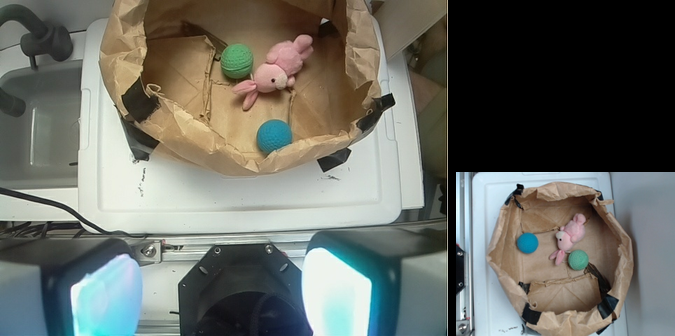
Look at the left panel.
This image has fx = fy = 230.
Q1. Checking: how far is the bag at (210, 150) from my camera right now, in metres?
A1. 0.170 metres

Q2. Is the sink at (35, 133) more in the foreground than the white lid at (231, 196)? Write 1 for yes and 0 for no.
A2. 0

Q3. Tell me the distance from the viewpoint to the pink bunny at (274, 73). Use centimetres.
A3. 26.3 centimetres

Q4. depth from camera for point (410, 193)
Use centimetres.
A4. 27.8 centimetres

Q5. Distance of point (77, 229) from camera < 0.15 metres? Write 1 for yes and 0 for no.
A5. 0

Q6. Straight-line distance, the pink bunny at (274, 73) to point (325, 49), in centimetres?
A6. 9.0 centimetres

